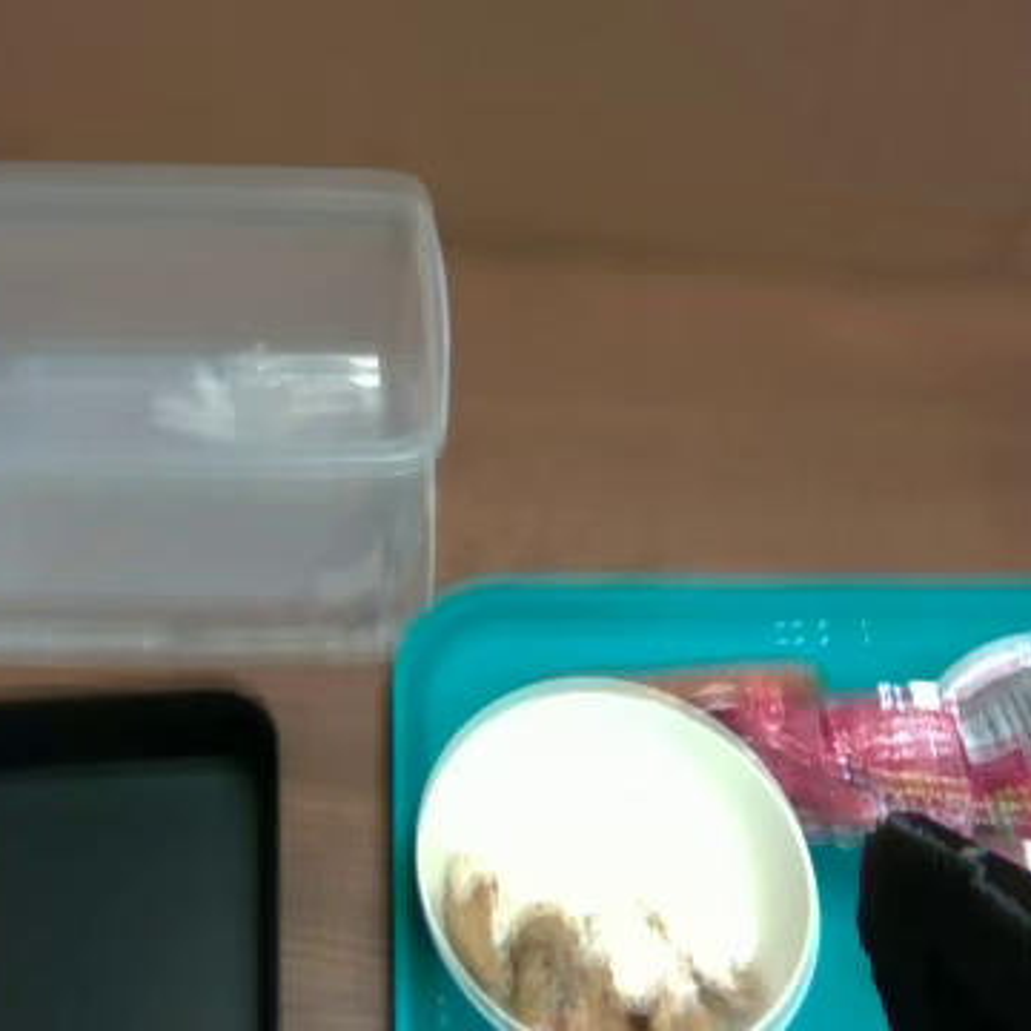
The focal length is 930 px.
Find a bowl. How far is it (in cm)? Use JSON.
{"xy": [585, 757], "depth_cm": 32.0}
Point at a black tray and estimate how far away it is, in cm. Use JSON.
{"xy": [110, 791], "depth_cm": 33.6}
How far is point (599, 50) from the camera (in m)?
0.501
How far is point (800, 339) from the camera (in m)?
0.547
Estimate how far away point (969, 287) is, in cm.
59.4
